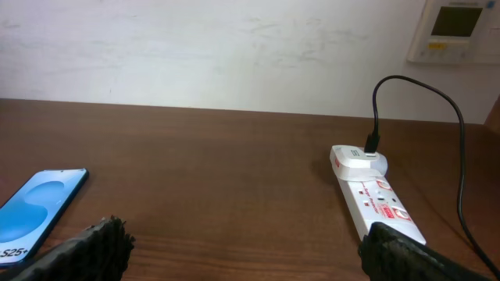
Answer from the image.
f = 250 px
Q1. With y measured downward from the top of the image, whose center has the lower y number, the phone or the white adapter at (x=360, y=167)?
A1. the white adapter

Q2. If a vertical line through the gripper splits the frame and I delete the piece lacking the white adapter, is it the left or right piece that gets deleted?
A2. left

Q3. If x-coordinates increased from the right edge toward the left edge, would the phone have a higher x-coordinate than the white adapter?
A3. yes

